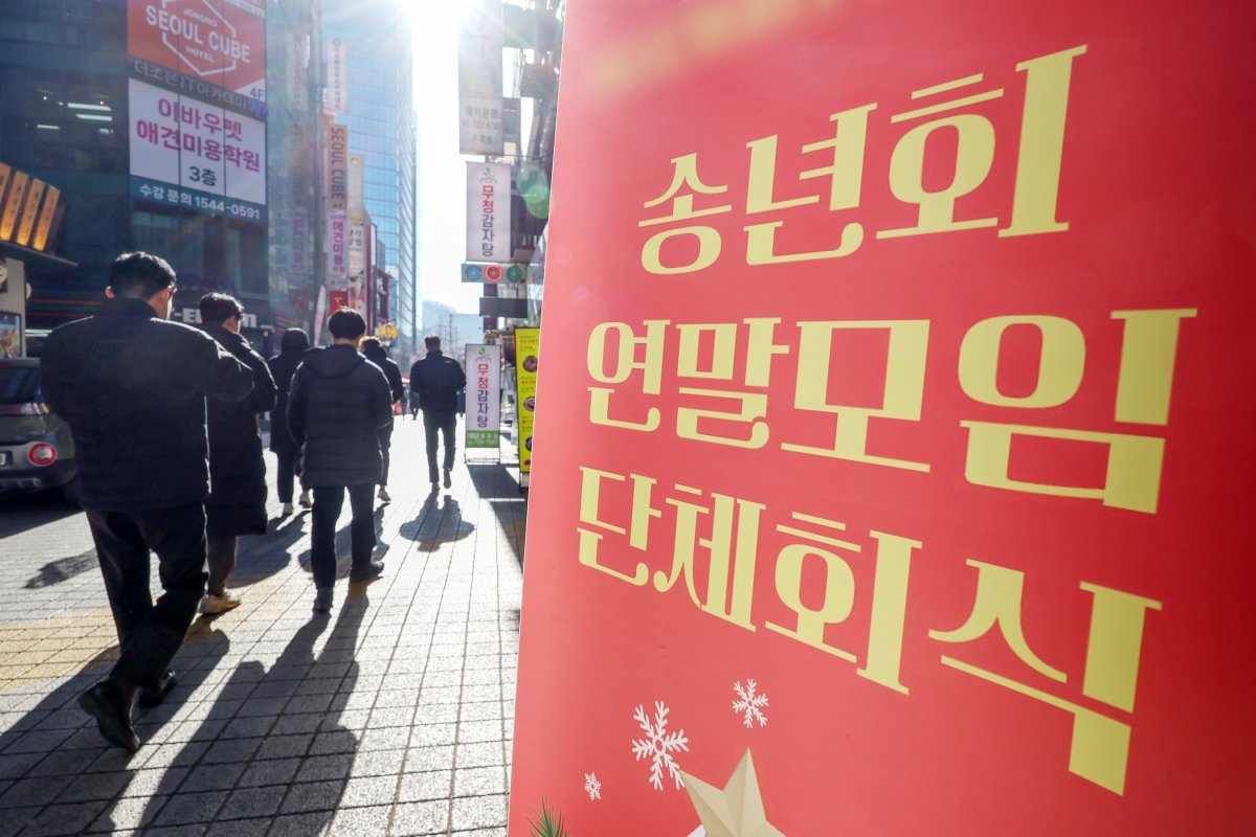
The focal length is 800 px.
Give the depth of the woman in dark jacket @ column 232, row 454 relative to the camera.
405 centimeters.
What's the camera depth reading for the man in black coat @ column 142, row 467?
300 centimeters.
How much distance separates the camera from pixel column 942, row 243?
140 centimeters.
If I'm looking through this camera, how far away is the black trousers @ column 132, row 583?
313 centimeters.
